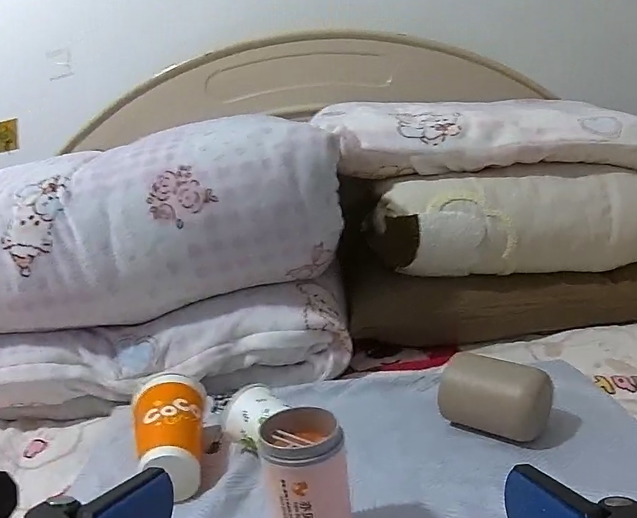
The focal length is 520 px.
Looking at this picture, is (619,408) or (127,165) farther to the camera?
(127,165)

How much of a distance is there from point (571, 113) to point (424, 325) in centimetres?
42.4

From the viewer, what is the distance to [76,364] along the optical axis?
0.621 m

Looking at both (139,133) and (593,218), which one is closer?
(593,218)

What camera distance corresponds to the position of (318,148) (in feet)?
2.037

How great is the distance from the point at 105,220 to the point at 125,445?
0.871 ft

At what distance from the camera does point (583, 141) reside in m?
0.709

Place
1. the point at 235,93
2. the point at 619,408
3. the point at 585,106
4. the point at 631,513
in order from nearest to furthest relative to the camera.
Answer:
the point at 631,513, the point at 619,408, the point at 585,106, the point at 235,93

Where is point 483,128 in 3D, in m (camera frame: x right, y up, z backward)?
(0.238, 0.198, -0.731)

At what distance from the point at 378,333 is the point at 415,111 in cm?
34.9

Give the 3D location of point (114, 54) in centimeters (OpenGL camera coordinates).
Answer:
(-49.2, 51.4, -114.6)

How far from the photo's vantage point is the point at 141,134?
3.635 ft

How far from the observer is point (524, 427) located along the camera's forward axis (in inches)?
17.69

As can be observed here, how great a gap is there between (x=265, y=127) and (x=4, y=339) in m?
0.445

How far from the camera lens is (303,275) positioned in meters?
0.677

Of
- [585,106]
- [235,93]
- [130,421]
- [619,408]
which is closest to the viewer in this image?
[619,408]

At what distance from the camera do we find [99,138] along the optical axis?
1.103 metres

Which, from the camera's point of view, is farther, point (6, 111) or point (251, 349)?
point (6, 111)

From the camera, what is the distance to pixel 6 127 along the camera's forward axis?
1.188 m

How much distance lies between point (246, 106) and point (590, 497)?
977 mm

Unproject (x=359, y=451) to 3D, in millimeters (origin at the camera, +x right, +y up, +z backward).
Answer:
(41, -190, -495)

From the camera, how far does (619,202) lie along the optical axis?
701 mm

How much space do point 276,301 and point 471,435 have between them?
0.287 metres
